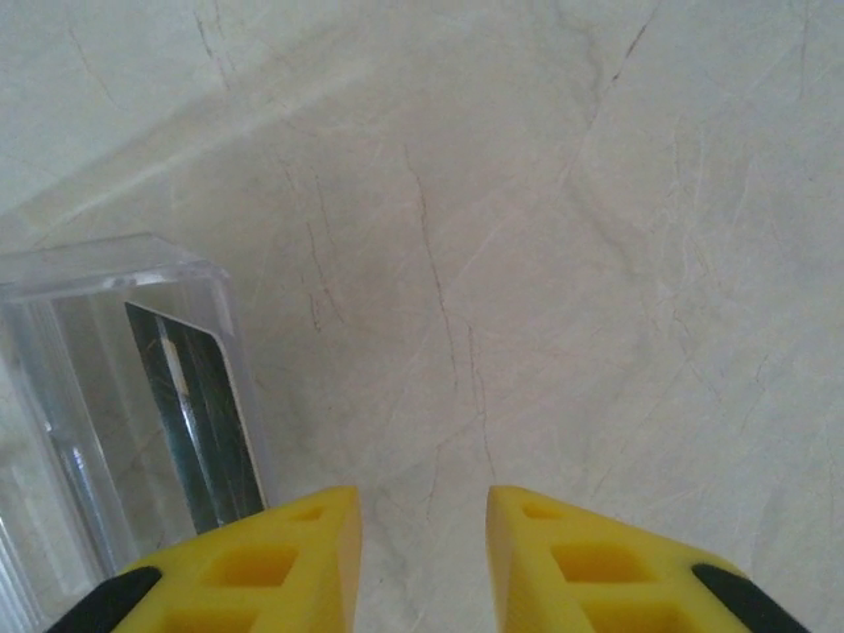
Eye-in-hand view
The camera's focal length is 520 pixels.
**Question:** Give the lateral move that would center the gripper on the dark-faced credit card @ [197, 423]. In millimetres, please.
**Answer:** 59 to the left

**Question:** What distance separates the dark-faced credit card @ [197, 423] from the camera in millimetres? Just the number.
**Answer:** 136

